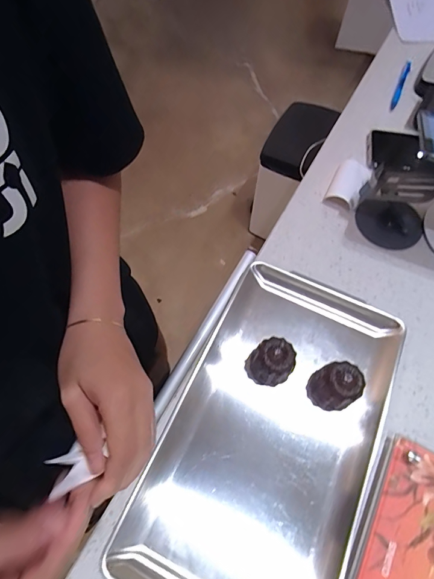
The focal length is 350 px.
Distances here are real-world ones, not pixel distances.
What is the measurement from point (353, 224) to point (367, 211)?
0.093 ft

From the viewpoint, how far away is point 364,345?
401 millimetres

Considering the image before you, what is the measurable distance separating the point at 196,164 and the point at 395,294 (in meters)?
1.330

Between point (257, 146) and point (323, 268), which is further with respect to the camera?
point (257, 146)

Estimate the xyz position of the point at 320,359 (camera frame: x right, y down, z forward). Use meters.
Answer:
(0.119, 0.080, 0.405)

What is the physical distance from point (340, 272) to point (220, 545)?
326 millimetres

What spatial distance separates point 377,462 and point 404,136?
47.5cm

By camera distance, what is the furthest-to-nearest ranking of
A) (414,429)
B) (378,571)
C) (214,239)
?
(214,239)
(414,429)
(378,571)

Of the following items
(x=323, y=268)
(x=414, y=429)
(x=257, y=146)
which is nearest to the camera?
(x=414, y=429)

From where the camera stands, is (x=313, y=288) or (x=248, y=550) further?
(x=313, y=288)

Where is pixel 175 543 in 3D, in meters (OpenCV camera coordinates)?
(-0.038, 0.233, 0.325)

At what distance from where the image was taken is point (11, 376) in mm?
318

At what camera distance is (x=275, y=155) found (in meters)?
1.069

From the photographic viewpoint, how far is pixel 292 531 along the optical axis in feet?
1.098

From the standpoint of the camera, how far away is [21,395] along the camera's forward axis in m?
0.318

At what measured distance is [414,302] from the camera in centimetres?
43.6

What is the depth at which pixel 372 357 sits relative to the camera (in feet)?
1.298

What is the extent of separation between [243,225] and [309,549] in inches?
45.73

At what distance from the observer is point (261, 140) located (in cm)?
156.7

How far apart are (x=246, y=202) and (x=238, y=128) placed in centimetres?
47.7

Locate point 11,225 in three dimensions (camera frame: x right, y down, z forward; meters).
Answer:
(-0.118, -0.037, 0.203)

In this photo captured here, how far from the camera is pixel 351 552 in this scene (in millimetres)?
323

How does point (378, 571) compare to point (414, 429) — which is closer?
point (378, 571)
